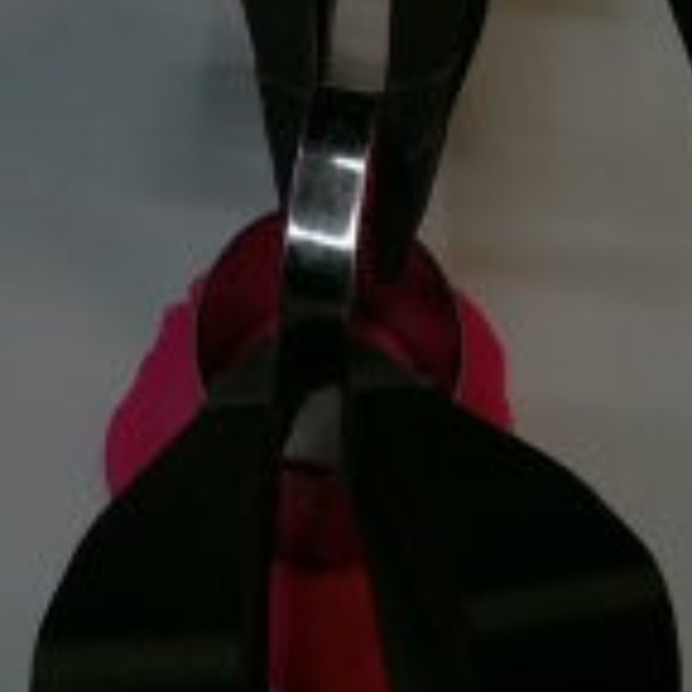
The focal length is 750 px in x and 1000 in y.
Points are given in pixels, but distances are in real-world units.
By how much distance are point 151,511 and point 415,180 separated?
0.253 ft

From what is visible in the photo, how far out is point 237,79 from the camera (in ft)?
0.677

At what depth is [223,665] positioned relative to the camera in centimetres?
7.2

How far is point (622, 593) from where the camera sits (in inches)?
3.05

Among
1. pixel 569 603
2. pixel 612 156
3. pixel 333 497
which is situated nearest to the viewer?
pixel 569 603

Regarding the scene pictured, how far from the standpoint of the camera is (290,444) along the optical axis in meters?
0.136

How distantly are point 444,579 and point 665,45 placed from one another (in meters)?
0.186

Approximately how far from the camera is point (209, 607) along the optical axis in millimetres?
76

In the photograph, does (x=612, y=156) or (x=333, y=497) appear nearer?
(x=333, y=497)

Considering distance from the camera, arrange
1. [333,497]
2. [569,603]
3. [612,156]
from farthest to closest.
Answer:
[612,156] → [333,497] → [569,603]

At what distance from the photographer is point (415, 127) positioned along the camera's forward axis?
0.144m

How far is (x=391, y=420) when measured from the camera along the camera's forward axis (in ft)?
0.374

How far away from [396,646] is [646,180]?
131mm

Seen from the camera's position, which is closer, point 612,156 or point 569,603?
point 569,603

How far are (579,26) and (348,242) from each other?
137mm

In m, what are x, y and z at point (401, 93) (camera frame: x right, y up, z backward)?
(0.011, 0.037, -0.144)

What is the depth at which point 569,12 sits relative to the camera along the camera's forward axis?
8.98 inches

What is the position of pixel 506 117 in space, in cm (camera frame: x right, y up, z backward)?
(4.4, 4.7, -20.8)

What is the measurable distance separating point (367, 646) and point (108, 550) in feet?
0.240

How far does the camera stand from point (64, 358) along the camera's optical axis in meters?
0.167

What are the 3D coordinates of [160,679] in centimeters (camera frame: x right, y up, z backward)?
(-1.7, -2.4, -7.1)
